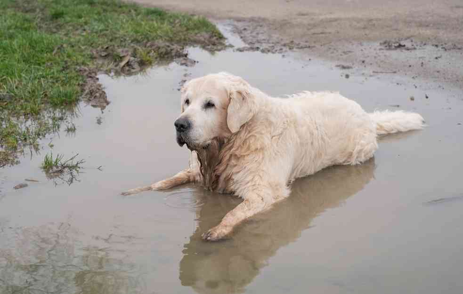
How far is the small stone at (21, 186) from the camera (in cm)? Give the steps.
Endpoints: (13, 187), (28, 184)
Real size ≈ 15.5 cm
Size in pixels = √((28 - 13)² + (187 - 184)²) = 15 px
Focal length ≈ 530 px
Depth = focal length · real size / size in pixels = 530 · 15.5 / 15 = 547.7 cm
